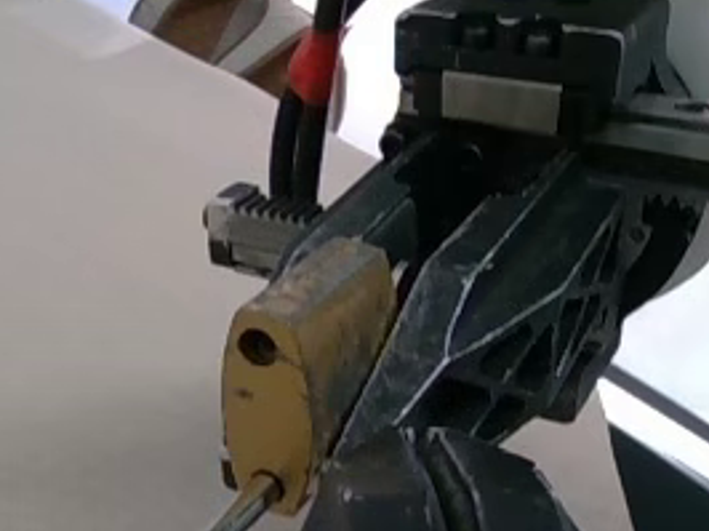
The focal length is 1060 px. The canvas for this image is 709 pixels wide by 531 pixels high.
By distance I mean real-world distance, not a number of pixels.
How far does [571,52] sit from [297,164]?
2.53 inches

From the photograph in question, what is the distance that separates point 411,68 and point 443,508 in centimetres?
10.1

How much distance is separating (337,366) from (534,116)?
0.060 m

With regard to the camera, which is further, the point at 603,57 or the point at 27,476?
the point at 27,476

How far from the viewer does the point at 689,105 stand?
159 mm

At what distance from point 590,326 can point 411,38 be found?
52 mm

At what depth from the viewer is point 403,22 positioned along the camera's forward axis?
166 millimetres

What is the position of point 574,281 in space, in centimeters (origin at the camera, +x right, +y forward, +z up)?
(3.0, 14.4, -0.2)

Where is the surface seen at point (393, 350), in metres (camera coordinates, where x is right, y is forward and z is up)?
(0.004, 0.122, -0.010)

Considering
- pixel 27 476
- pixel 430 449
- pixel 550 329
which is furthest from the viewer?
pixel 27 476

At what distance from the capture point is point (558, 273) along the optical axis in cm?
14.0

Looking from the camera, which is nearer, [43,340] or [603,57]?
[603,57]

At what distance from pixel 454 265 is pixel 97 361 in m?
0.196

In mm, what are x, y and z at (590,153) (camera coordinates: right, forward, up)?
(34, 158, 16)

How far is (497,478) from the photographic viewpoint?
81 mm

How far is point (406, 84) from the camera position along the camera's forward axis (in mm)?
169

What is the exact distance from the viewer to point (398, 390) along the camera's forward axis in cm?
11.8

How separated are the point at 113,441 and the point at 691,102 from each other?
0.579 ft

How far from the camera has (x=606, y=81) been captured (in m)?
0.155

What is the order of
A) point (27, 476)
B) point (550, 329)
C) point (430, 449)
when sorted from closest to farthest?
point (430, 449) → point (550, 329) → point (27, 476)

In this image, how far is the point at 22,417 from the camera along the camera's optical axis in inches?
10.47

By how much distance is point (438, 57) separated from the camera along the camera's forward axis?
0.538 ft
